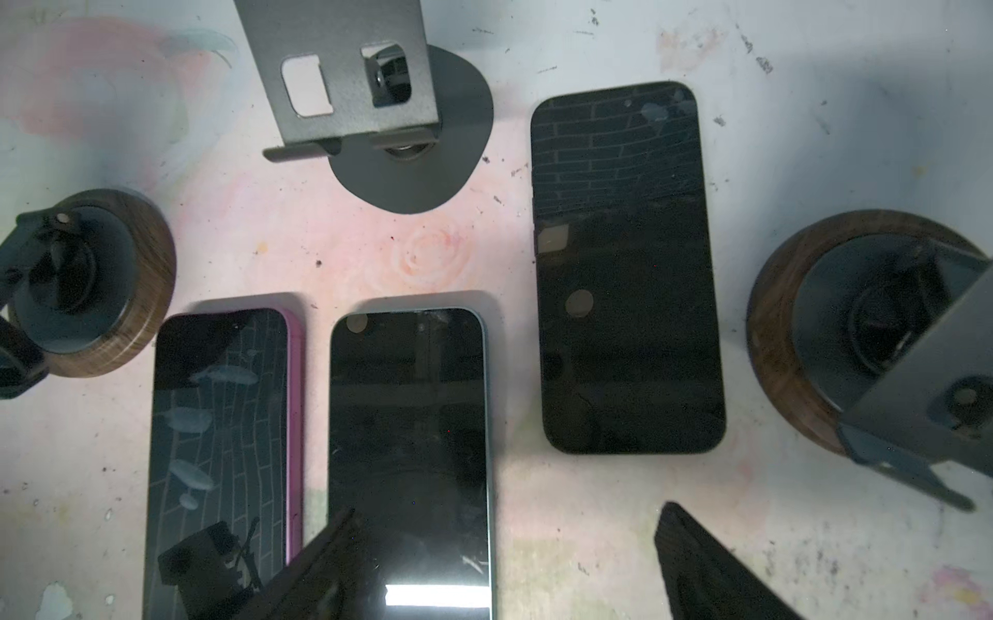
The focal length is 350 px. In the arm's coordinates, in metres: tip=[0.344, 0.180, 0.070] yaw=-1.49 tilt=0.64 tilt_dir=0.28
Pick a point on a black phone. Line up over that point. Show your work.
Black phone: pixel (408, 455)
Where the gripper would land: (520, 471)
Offset right in the image: about -0.047 m
Offset up in the image: about 0.007 m
Image right, in the arm's axes = (cos(yaw), sin(yaw)) = (cos(-1.49), sin(-1.49)) = (0.081, -0.997)
Image up, in the arm's axes = (-sin(yaw), cos(yaw)) = (0.997, 0.081)
Move = offset right * image right + offset up * image up = -0.047 * (0.081, -0.997) + 0.007 * (0.997, 0.081) = (0.003, 0.047) m
Goal = tip + move = (0.344, 0.180) + (0.003, 0.047) = (0.347, 0.227) m
Length of the move = sqrt(0.003^2 + 0.047^2) = 0.047 m
Lined up before the move (within 0.02 m)? 0.047 >= 0.02, so no
